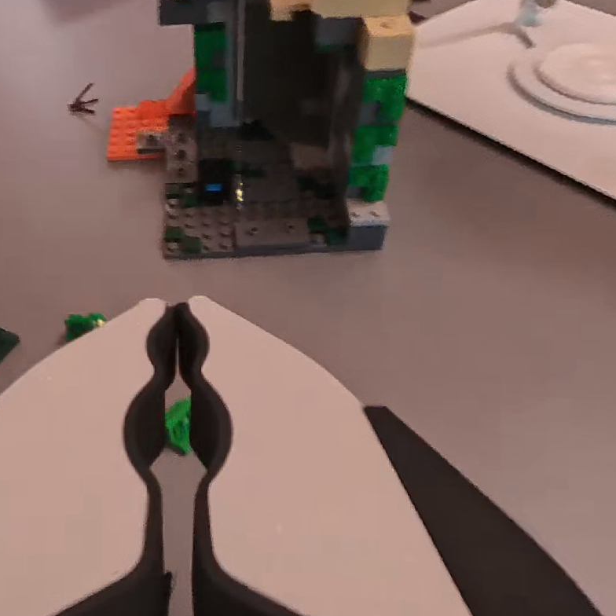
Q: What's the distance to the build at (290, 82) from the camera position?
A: 33.4 centimeters.
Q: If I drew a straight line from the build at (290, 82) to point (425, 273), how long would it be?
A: 12.6 centimeters.
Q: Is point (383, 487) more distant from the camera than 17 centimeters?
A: No.
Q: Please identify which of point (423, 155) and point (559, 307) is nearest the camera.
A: Point (559, 307).
